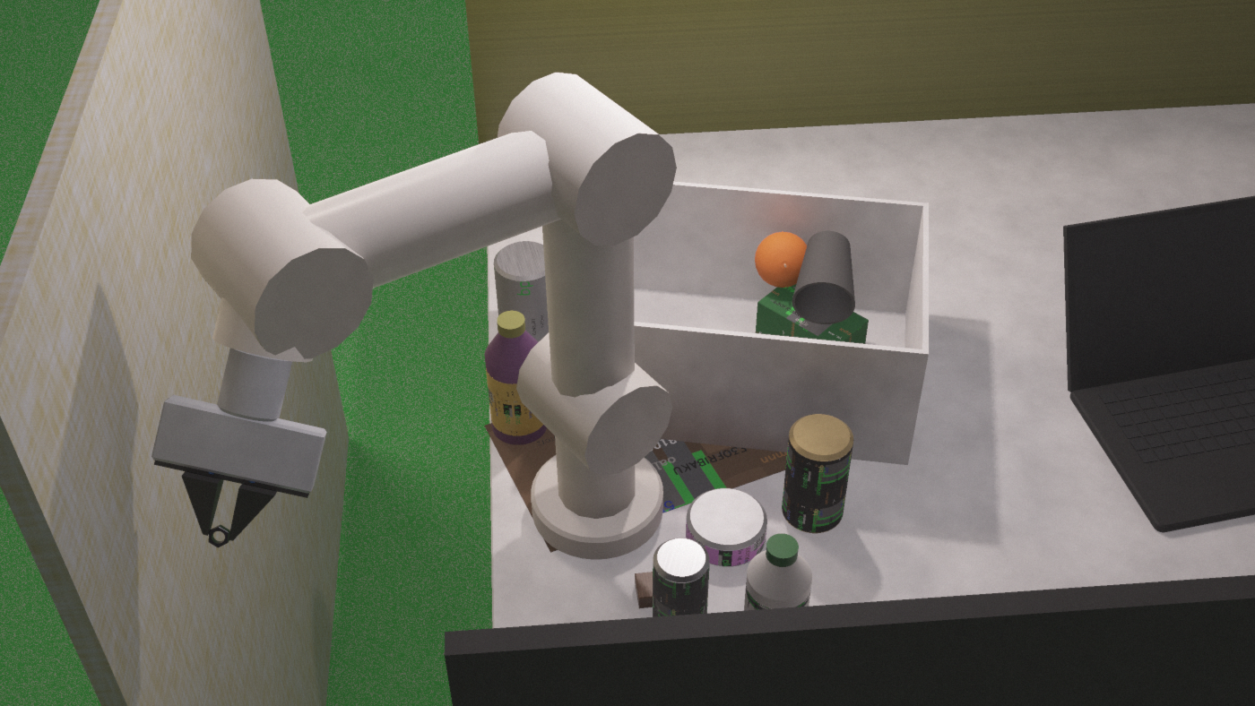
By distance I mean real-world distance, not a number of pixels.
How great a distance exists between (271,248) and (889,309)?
2.911ft

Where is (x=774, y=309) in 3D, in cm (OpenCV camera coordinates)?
(17.1, -5.1, 167.6)

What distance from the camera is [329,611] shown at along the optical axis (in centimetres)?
216.6

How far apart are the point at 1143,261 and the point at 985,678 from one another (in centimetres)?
75.1

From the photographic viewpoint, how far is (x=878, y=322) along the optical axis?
5.806 ft

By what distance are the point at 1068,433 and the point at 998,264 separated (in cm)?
30.2

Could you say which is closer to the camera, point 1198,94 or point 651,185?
point 651,185

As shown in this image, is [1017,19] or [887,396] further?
[1017,19]

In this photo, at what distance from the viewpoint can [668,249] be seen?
5.809 ft

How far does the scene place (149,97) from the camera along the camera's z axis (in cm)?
133.1

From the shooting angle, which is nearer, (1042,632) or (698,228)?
(1042,632)

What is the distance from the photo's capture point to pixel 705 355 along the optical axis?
60.39 inches

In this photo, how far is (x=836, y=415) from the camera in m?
1.565

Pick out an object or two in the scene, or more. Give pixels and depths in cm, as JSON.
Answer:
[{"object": "bottle", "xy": [504, 382], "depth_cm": 156.2}]

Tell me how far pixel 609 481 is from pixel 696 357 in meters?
0.173

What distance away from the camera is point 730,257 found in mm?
1764

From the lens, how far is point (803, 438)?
146.5 cm

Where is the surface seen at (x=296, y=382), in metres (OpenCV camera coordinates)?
(-0.462, 0.041, 2.003)
